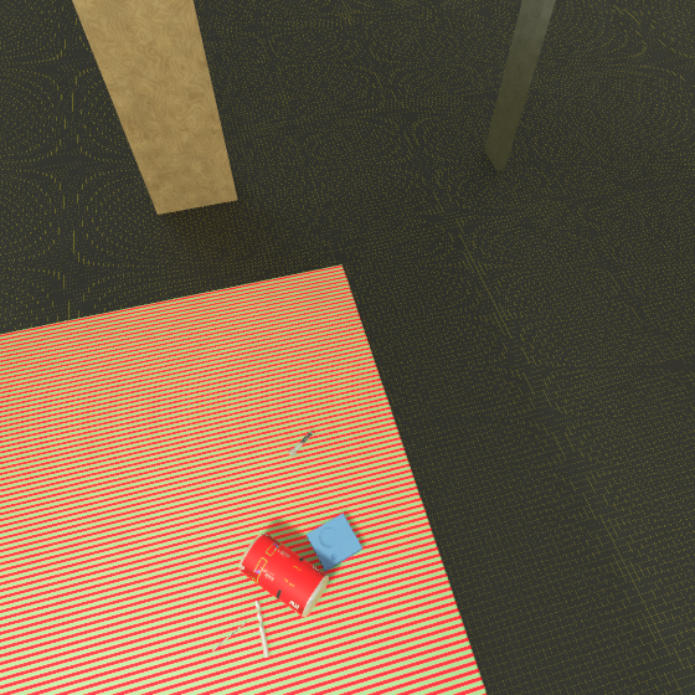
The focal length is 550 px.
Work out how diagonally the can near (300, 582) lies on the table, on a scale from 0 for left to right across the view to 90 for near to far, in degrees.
32
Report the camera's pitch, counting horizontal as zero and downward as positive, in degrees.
58
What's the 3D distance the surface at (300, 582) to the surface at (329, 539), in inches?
4
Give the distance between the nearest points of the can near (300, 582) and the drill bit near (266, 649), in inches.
1
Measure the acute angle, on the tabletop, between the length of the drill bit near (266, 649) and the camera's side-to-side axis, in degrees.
75
